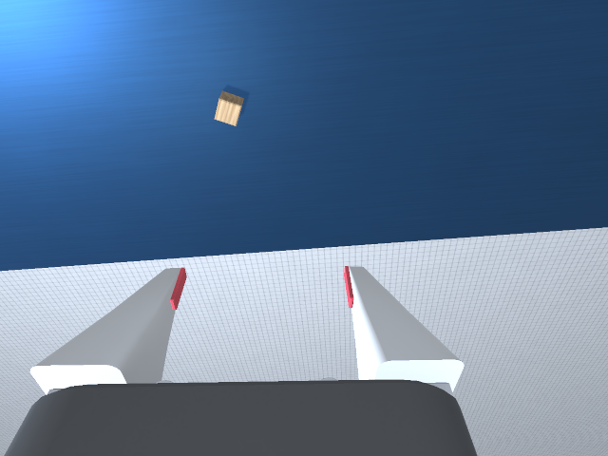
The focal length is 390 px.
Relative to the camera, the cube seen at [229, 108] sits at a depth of 29.1cm.
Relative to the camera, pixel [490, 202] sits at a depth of 37.2cm.
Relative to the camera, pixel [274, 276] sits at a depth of 135.6cm.
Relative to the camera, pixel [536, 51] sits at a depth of 28.5cm.
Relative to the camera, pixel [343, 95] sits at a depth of 30.3cm.
